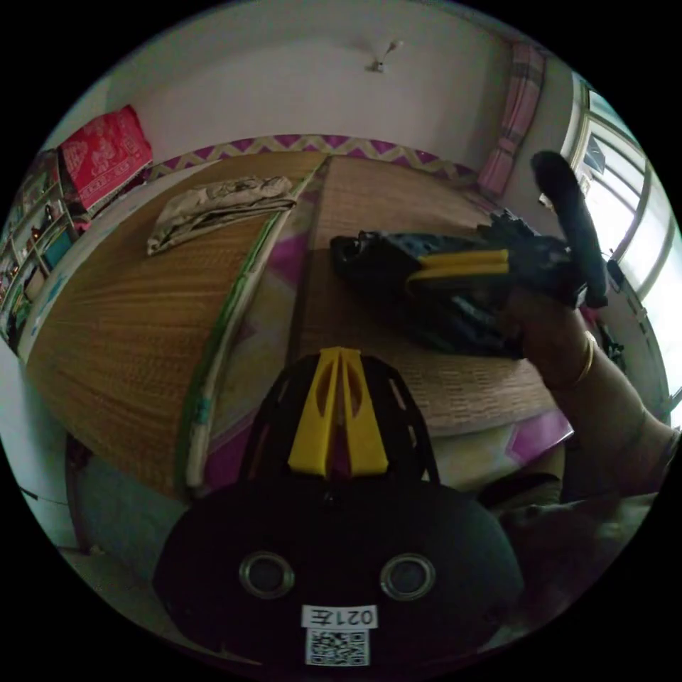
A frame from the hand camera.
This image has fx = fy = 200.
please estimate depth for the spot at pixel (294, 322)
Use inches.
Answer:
That's 9.8 inches.
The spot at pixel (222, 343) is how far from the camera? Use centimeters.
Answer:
It's 20.8 centimeters away.
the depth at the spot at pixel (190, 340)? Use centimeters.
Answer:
It's about 20.0 centimeters away.
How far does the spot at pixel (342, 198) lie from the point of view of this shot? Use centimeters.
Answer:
47.3 centimeters or so.
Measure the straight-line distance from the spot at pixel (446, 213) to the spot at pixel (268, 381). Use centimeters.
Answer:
Best guess: 75.3 centimeters.
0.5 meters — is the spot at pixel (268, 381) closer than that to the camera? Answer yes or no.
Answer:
yes
